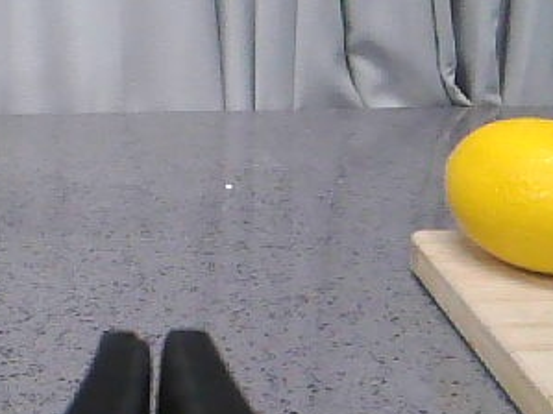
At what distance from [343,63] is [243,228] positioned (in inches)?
12.29

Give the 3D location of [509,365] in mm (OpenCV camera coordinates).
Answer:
(82, 56, 349)

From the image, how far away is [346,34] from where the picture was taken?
780 millimetres

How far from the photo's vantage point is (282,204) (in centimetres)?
55.4

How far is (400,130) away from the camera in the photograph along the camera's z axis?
723 mm

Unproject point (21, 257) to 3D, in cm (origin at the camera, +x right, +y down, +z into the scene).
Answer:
(-13.1, 2.7, 46.0)

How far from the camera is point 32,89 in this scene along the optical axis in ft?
2.464

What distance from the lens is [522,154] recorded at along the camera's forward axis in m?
0.400

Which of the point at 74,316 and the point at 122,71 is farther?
the point at 122,71

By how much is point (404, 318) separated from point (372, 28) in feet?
1.348

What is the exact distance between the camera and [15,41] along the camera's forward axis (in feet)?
2.413

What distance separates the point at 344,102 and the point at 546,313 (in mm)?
431

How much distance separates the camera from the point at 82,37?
2.431 feet

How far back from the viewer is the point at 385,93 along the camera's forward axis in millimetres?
800

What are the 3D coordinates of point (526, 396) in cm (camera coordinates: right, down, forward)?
(8.4, 6.4, 33.6)

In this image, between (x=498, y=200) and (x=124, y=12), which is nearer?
(x=498, y=200)

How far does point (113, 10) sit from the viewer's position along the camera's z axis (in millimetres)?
733

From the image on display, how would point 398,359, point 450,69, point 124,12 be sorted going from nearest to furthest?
1. point 398,359
2. point 124,12
3. point 450,69

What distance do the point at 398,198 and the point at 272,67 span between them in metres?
0.241

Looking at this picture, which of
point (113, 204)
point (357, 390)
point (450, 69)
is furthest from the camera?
point (450, 69)

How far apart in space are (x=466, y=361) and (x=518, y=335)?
0.028 meters
